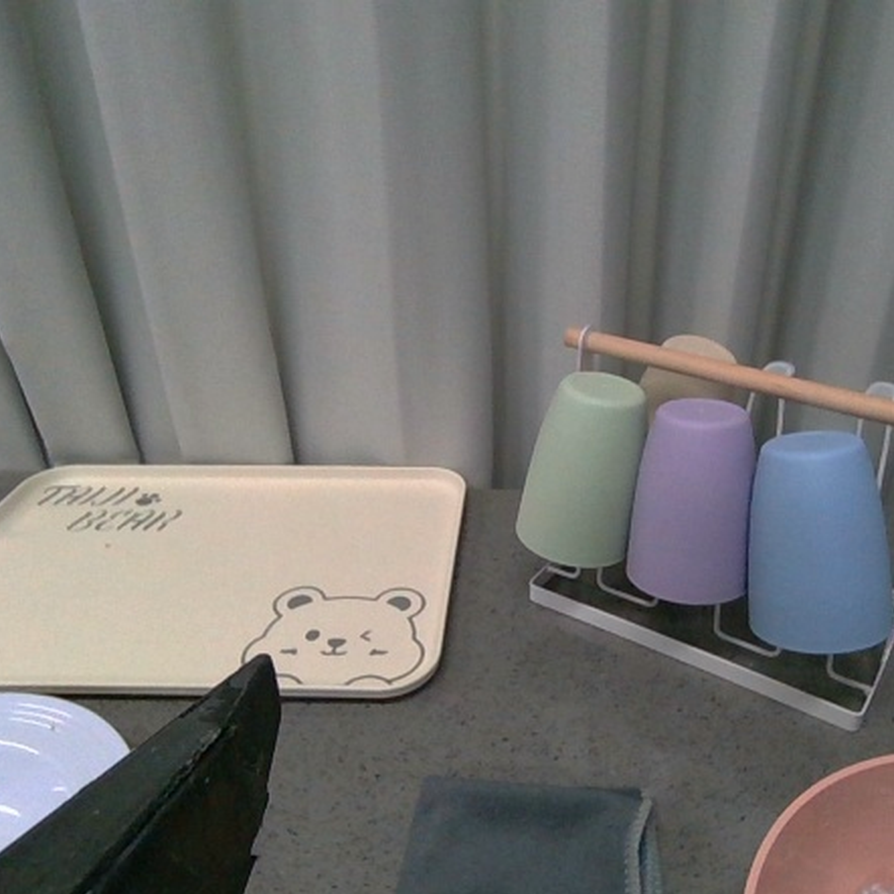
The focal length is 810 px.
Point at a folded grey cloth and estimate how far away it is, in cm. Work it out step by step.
Position in the image: (526, 882)
Edge pixels: (399, 873), (660, 873)
Size in the image = 660 - 399 = 261 px
Real size ≈ 12.2 cm
Distance = focal length * real size / size in the image = 810 * 12.2 / 261 = 37.9 cm
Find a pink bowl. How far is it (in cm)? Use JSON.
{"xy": [830, 860], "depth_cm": 31.4}
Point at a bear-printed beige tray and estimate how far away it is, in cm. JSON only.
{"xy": [142, 577], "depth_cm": 59.0}
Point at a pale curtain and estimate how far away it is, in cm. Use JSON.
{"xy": [383, 203], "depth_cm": 58.0}
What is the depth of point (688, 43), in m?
0.564
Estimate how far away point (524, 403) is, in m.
0.691
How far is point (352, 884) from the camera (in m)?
0.378
